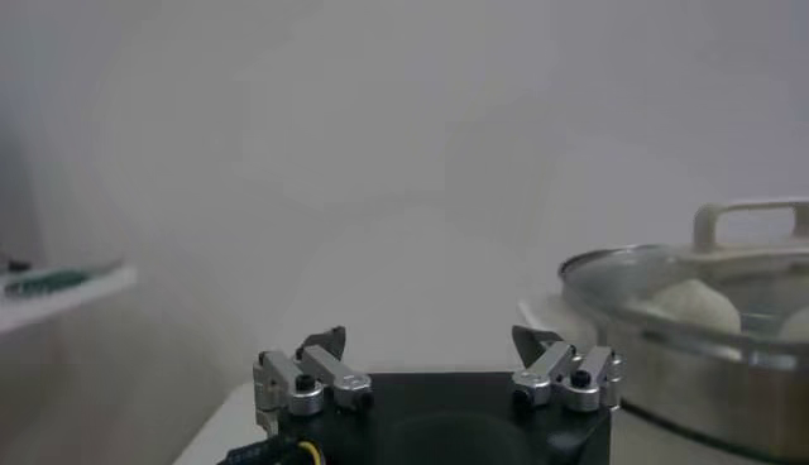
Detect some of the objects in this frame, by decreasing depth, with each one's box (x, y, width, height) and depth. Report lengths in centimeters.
green object: [4, 270, 87, 28]; 43.9 cm
glass pot lid: [560, 198, 249, 149]; 39.5 cm
white steamed bun: [651, 279, 90, 53]; 38.6 cm
metal steamer pot: [560, 198, 249, 264]; 22.9 cm

